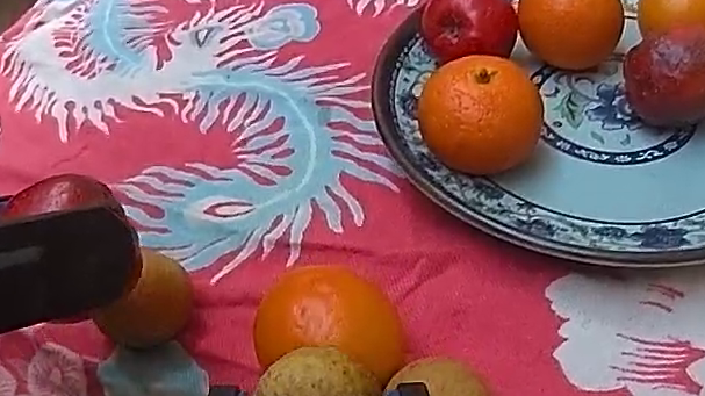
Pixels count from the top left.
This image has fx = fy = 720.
[request] Horizontally in the image, is the dark red fruit at pixel x=671, y=72 on the left or the right of the small orange fruit at pixel x=479, y=105?
[reply] right
[request] Looking at the gripper camera image, is the small orange fruit at pixel x=479, y=105 narrower than 20 mm? Reply YES or NO.
[reply] NO
